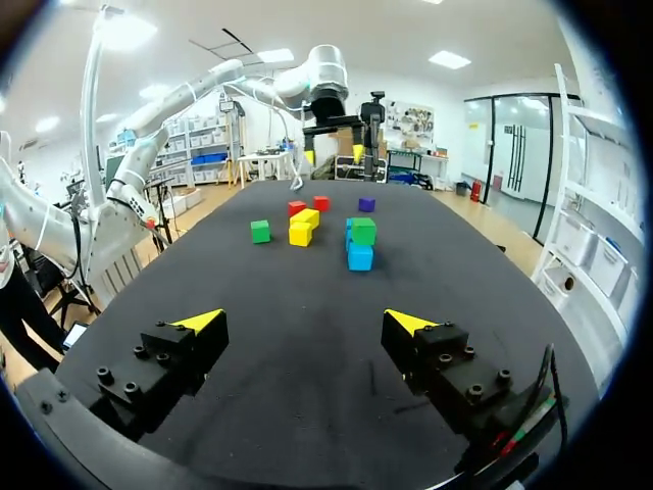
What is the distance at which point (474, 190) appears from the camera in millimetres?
3517

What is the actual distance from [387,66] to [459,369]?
508.6 cm

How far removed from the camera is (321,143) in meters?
4.14

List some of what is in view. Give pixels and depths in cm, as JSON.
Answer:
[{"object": "cubes", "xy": [360, 257], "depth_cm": 28.5}]

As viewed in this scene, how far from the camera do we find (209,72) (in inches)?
21.92

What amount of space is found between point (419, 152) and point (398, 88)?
1.51 meters

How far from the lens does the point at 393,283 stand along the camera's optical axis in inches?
10.50

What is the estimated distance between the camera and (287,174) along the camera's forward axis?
3.54 meters

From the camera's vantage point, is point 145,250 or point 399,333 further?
point 145,250

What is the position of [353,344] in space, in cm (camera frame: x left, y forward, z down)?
(-3.9, 18.3, 10.1)

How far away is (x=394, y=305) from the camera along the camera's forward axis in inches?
9.01

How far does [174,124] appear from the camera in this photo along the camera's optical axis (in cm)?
385.6

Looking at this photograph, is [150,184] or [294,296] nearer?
[294,296]

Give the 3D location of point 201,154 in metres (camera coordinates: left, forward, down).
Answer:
(2.521, 4.227, -1.887)

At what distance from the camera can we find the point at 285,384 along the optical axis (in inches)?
5.71

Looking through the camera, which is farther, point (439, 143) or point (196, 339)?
point (439, 143)

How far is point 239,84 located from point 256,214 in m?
0.54

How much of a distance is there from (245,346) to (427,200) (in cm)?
65.7
